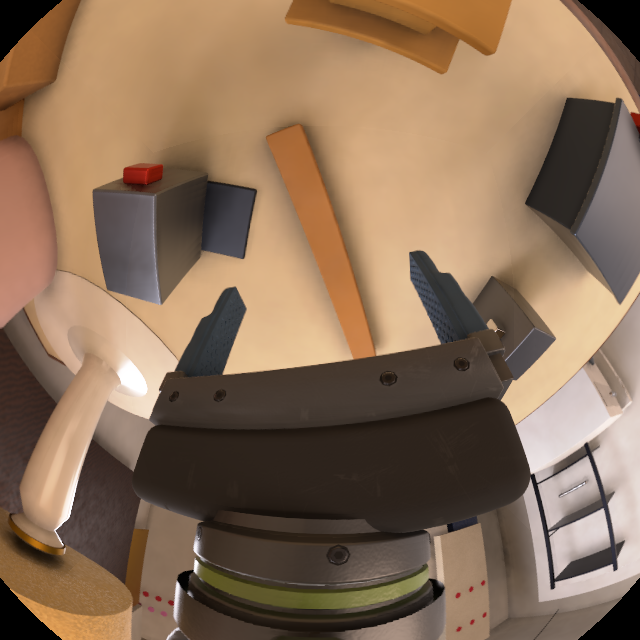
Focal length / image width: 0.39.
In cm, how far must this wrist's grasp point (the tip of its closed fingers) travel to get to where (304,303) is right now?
11.0

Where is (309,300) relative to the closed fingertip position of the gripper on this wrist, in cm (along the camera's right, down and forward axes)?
(-1.2, 0.4, 10.6)

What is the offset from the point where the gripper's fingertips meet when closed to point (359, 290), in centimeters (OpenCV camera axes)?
(3.9, -0.6, 9.7)

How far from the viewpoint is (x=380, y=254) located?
0.730ft

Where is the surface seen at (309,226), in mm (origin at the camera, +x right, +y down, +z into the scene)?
(-9, -76, 191)

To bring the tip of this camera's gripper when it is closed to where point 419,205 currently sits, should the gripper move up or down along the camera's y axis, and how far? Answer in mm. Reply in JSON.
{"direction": "up", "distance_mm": 76}

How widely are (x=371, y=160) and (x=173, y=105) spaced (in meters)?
0.178

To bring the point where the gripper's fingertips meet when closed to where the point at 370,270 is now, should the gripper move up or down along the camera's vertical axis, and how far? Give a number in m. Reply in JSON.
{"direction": "up", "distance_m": 0.024}

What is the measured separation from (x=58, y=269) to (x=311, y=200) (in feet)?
1.294

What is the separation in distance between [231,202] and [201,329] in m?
0.124

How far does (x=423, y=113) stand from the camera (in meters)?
0.136

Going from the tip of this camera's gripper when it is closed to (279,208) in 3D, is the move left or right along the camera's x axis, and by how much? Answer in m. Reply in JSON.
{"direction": "left", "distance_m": 0.036}

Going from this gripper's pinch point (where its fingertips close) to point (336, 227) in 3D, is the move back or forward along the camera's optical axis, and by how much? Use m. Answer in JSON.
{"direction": "forward", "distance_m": 0.039}

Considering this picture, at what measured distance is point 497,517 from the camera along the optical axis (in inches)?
69.95

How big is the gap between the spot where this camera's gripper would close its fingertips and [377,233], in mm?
93

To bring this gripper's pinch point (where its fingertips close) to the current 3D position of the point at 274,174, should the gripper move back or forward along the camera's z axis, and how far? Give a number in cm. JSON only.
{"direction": "forward", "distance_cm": 2.3}

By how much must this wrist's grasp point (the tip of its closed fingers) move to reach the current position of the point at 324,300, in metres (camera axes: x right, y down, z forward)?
(0.004, 0.004, 0.106)

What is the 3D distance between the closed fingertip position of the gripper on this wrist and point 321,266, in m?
0.066

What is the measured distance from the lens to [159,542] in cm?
104.1

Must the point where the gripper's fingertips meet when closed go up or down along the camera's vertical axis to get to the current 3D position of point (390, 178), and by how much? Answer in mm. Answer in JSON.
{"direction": "up", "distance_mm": 92}
